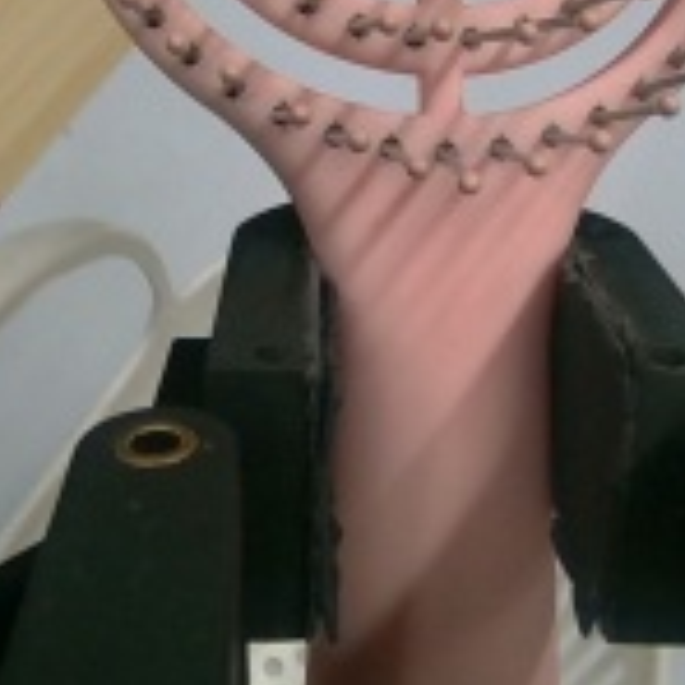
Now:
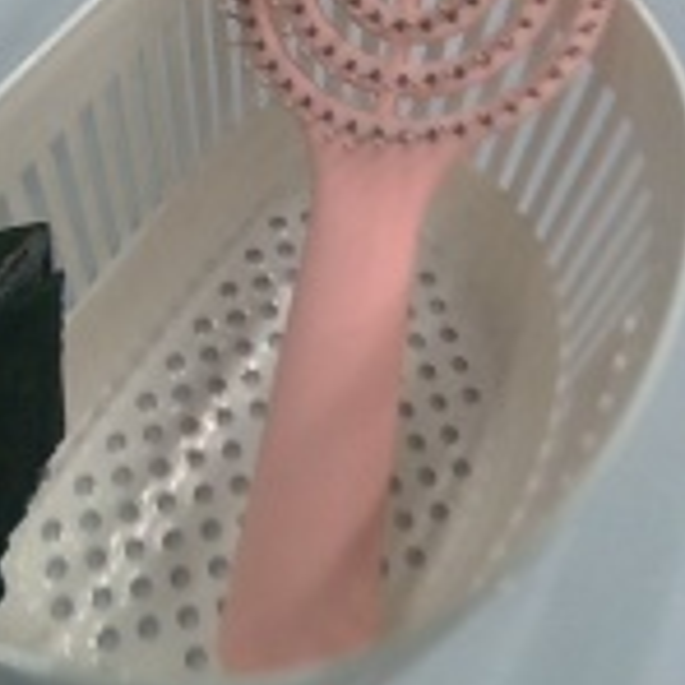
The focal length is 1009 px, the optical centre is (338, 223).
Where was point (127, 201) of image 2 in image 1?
hidden
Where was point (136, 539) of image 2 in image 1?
out of view
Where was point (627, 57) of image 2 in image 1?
hidden
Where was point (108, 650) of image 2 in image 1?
out of view
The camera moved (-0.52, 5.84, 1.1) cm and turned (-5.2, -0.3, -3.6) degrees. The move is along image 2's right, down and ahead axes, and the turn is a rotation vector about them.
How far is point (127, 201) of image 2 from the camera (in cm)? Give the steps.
In image 1: hidden, so can't triangulate
Estimated depth ≈ 21.5 cm
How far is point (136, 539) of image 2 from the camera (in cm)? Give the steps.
In image 1: out of view, so can't triangulate
Estimated depth ≈ 22.2 cm
